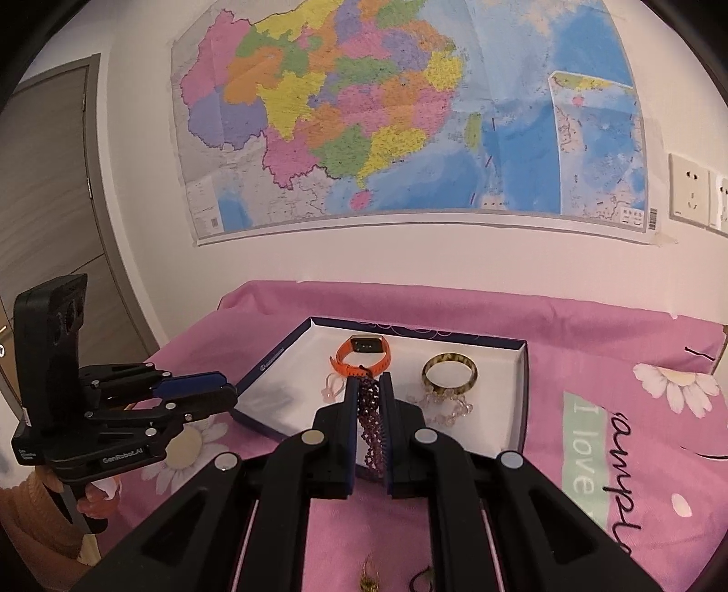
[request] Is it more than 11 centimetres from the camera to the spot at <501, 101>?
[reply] Yes
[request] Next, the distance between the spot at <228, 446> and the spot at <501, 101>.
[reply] 50.3 centimetres
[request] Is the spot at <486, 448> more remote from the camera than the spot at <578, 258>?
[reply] No
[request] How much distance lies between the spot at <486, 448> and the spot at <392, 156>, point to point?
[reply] 35.8 centimetres
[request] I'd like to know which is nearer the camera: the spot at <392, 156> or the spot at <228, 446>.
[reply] The spot at <228, 446>
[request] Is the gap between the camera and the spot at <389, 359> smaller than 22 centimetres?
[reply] No
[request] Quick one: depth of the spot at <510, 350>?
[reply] 28.7 centimetres
